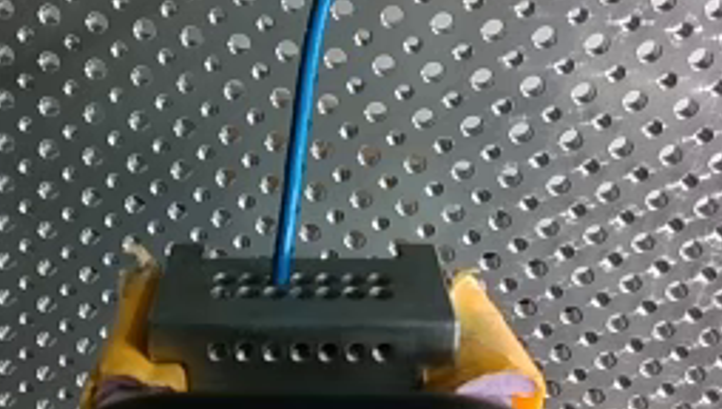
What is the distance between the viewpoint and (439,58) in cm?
34.7

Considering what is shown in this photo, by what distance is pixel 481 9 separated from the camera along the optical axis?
1.114ft

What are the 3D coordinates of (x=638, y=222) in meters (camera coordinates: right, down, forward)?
(0.116, 0.008, 0.374)

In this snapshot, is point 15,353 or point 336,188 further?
point 15,353

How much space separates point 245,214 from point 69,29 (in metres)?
0.11

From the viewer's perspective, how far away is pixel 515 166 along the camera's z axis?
0.36 m

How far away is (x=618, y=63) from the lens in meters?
0.35

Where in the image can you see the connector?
(299, 316)

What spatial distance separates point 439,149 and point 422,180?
1.6 cm

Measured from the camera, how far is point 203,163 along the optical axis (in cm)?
36.9

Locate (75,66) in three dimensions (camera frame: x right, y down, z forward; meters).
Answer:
(-0.121, -0.058, 0.353)

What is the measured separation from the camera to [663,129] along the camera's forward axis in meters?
0.36

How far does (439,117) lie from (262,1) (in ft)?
0.28

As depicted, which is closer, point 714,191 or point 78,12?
point 78,12

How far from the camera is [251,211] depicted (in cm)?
37.7

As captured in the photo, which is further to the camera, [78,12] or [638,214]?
[638,214]

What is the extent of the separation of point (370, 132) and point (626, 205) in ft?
0.37

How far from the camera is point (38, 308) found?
0.40 m
